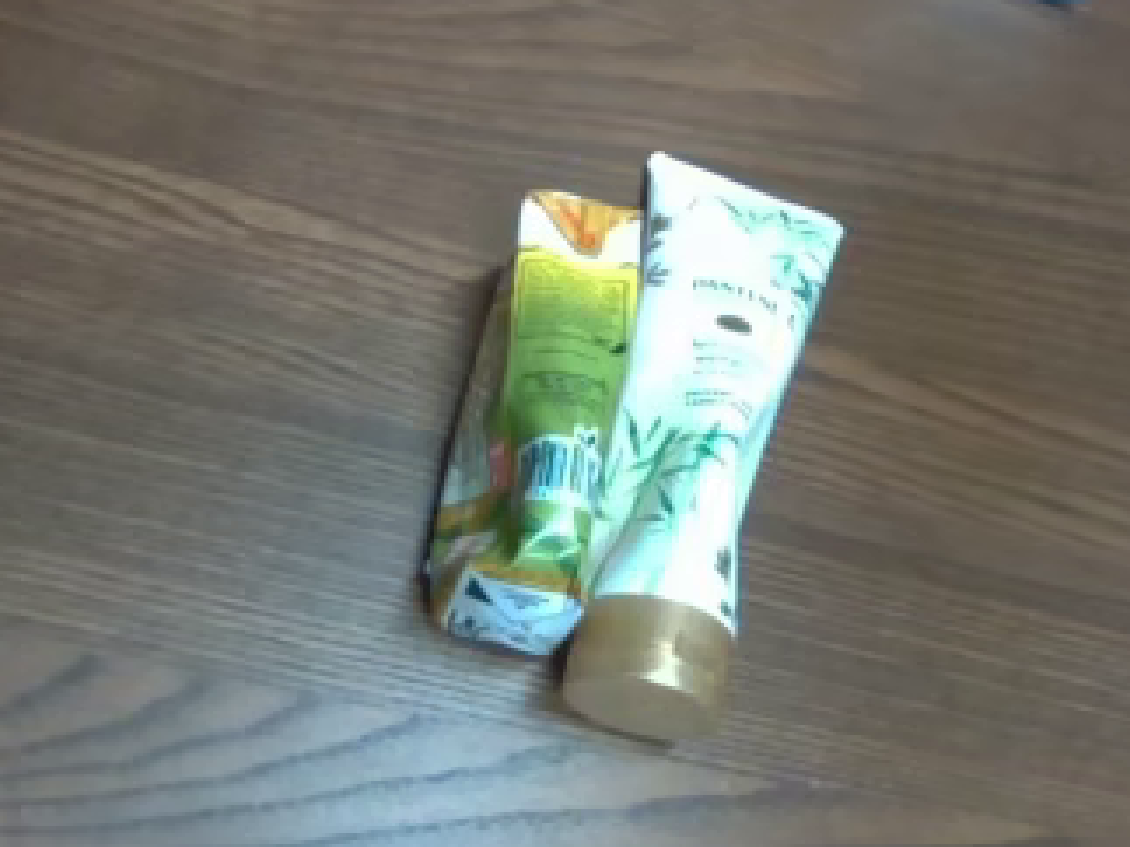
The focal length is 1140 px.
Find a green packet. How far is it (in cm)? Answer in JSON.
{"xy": [523, 484], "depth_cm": 31.1}
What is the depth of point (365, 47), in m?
0.41
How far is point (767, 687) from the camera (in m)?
0.38
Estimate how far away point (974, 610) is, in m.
0.41
